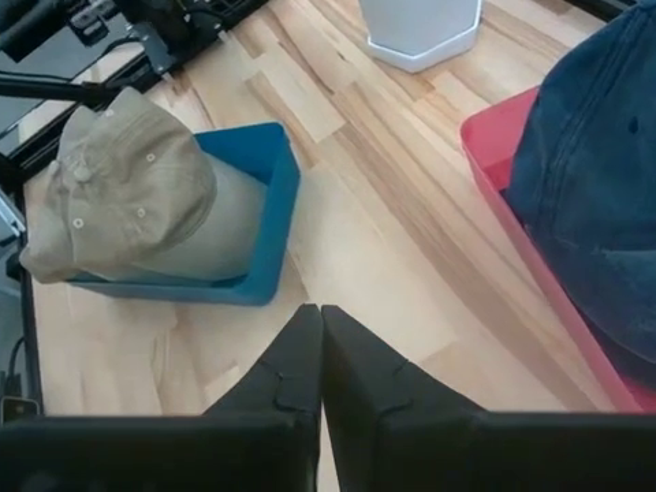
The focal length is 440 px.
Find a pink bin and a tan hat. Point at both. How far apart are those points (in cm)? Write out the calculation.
Pink bin: pixel (491, 130), depth: about 37.2 cm
Tan hat: pixel (148, 211), depth: about 40.4 cm
Gap across the image: about 30.5 cm
Depth gap = 40.4 - 37.2 = 3.2 cm
Straight-line distance = sqrt(gap across the image^2 + depth gap^2) = sqrt(30.5^2 + 3.2^2) = 30.7 cm
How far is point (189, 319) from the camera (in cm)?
47.9
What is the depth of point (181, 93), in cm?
67.2
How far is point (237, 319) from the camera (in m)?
0.46
